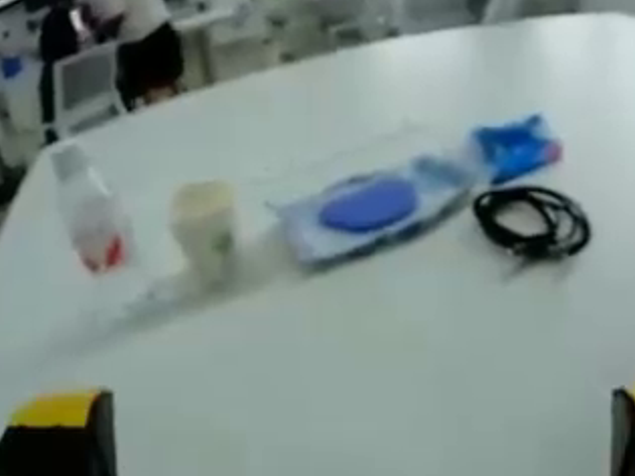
> If the image were flipped left-to-right, on which side of the blue disc would the cup be, left or right?
a) right
b) left
a
> Suppose the image were accidentally flipped horizontally. Would the cup then show up to the right or left of the blue disc?
a) right
b) left
a
